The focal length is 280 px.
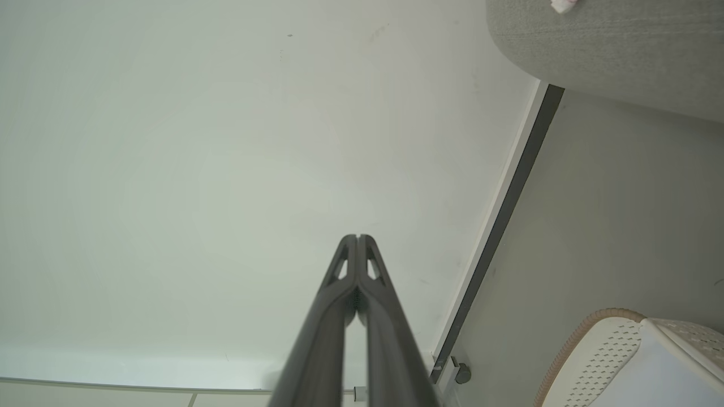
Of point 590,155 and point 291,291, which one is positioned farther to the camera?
point 291,291

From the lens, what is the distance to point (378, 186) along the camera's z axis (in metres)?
0.689

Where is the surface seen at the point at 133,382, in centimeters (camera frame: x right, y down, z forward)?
(-91.6, 63.5, 106.3)

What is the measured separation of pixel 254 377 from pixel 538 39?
51.09 inches

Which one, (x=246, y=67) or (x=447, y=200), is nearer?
(x=246, y=67)

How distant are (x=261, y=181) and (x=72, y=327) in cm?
89.4

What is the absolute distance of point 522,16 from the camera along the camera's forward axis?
252 mm

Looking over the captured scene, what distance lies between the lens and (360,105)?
58.4 cm

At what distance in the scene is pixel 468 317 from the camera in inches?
37.65

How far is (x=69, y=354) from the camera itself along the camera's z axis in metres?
0.954

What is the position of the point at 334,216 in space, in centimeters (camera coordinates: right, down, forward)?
(-7.0, -2.4, 72.6)

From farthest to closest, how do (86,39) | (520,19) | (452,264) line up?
(452,264), (86,39), (520,19)

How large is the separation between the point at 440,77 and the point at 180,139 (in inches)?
22.55

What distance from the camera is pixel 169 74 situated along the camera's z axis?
0.527 meters

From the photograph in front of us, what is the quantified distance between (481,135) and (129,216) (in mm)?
886

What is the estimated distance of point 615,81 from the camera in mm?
212

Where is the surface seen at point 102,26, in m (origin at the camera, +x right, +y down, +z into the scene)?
(-0.475, -0.366, 0.471)

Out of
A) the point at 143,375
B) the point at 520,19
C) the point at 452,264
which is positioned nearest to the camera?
the point at 520,19

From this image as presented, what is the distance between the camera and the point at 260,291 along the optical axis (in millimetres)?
848

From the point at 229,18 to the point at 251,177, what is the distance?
313 millimetres

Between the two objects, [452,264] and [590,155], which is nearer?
[590,155]

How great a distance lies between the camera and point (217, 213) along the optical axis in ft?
2.291

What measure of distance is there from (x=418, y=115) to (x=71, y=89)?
28.20 inches
